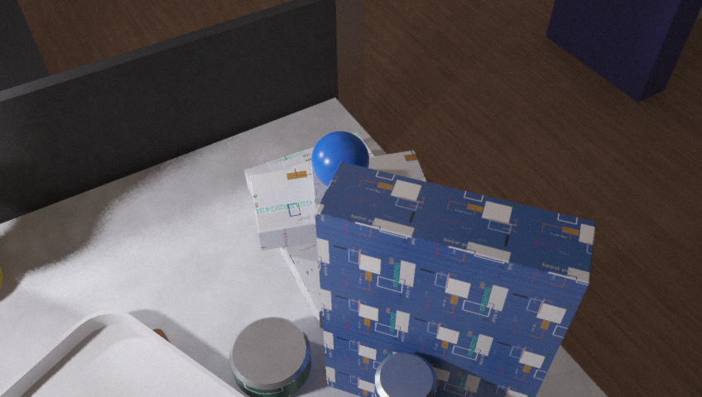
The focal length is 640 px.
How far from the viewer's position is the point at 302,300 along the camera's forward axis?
2.479 ft

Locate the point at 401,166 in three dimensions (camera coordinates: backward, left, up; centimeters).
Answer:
(-80.7, -6.3, 4.0)

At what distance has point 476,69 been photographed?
2447 millimetres

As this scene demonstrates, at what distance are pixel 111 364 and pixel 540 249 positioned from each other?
0.485 m

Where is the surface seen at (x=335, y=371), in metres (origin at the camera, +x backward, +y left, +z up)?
(-0.652, 0.016, -0.176)

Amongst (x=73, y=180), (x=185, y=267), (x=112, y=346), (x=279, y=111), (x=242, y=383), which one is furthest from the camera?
(x=279, y=111)

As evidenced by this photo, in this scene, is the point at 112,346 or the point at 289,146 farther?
the point at 289,146

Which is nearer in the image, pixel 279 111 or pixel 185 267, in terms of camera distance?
pixel 185 267

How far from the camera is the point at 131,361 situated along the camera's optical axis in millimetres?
700

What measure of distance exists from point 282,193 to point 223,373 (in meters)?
0.218

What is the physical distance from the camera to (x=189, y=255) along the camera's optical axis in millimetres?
800

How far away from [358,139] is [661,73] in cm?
191.2

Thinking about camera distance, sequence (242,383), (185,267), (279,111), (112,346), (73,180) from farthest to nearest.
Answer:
1. (279,111)
2. (73,180)
3. (185,267)
4. (112,346)
5. (242,383)

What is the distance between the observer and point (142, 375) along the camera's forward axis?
2.260 ft

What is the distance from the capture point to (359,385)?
2.153 ft

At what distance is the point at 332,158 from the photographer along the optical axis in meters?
0.705

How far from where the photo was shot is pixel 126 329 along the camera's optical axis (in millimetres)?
726

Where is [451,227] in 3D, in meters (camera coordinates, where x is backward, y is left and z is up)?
(-0.464, -0.072, -0.021)

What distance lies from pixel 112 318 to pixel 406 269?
15.57 inches

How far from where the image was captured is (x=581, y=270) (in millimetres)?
438

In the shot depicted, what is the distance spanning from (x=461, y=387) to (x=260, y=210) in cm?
31.2

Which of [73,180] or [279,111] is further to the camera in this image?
[279,111]

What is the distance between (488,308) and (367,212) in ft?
0.388
